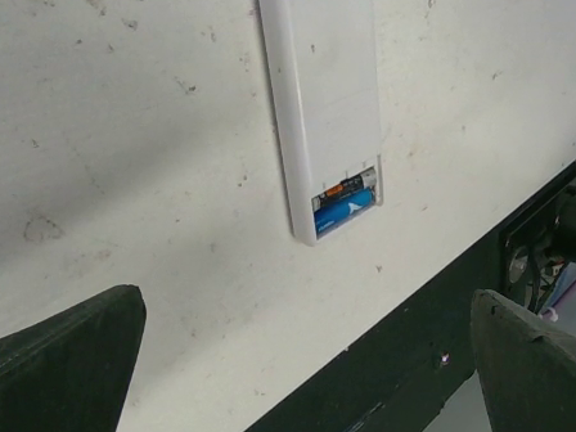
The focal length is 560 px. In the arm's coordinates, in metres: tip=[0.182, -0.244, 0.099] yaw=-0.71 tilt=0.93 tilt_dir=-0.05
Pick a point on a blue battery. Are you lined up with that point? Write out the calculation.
Blue battery: at (333, 214)
Spot straight below the gripper: (136, 218)
Error right in the image: about 0.093 m
Error up in the image: about -0.018 m
Image right, in the arm's axes = (cos(yaw), sin(yaw)) = (cos(-0.71), sin(-0.71)) = (0.758, -0.652)
Image up, in the arm's axes = (-sin(yaw), cos(yaw)) = (0.652, 0.758)
Move = error right * image right + error up * image up = 0.093 * (0.758, -0.652) + (-0.018) * (0.652, 0.758) = (0.059, -0.074) m
Target = tip + move = (0.182, -0.244) + (0.059, -0.074) = (0.241, -0.318) m
Distance to move = sqrt(0.059^2 + (-0.074)^2) = 0.095 m
Lined up (within 0.02 m)? 0.095 >= 0.02, so no
